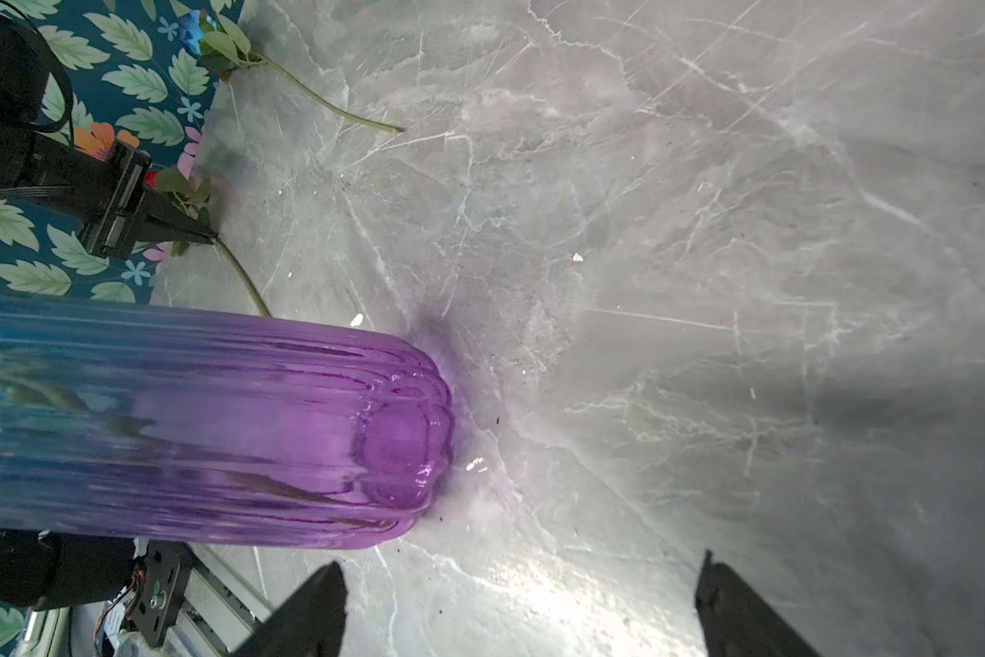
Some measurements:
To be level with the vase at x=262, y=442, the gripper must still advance 75 mm.
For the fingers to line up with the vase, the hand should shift 101 mm left.
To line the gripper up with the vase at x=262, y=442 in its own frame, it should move 101 mm left and 22 mm down.
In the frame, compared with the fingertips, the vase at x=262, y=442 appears higher.
